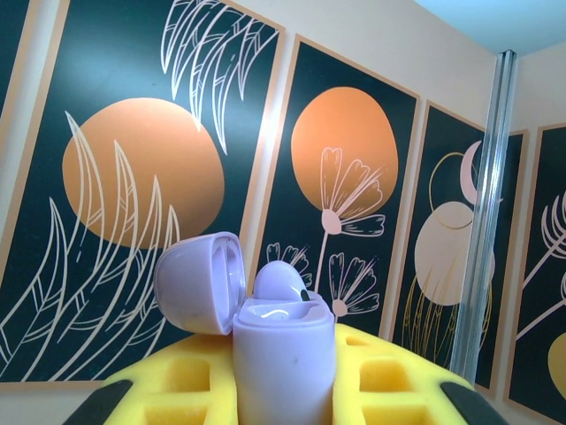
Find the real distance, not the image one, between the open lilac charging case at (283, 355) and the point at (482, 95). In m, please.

1.026 metres.

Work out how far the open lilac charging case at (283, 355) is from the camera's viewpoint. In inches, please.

2.4 inches.

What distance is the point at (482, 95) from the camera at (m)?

0.886 metres.

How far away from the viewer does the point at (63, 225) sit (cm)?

47.5 centimetres.

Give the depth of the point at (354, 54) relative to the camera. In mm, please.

697 millimetres.

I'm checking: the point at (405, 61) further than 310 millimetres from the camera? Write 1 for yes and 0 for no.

1

